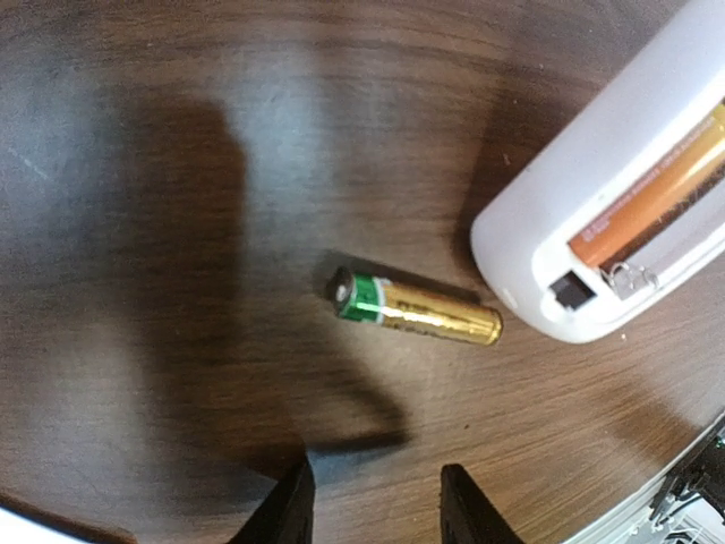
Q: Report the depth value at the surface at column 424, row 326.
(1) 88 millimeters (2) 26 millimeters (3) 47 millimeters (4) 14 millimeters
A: 1
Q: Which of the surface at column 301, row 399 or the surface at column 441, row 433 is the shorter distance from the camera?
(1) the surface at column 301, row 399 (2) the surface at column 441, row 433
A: 1
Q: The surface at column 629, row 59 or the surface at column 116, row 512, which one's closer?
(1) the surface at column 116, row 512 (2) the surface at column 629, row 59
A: 1
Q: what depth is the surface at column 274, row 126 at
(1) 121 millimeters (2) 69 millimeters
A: 2
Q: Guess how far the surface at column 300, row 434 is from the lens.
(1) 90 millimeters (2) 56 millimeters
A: 1
